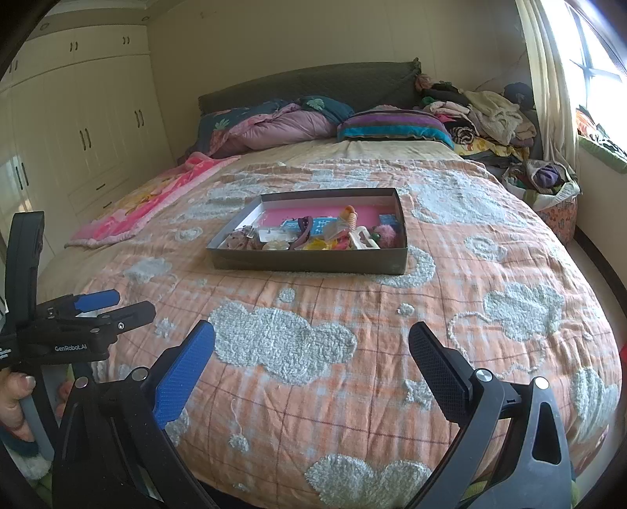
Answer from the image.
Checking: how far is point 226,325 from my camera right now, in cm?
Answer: 27.5
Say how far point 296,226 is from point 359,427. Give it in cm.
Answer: 35.4
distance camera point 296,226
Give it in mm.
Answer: 447
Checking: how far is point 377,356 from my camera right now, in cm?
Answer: 21.8
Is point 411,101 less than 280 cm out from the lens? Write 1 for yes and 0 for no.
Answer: 1
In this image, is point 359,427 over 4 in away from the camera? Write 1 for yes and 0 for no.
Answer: 1
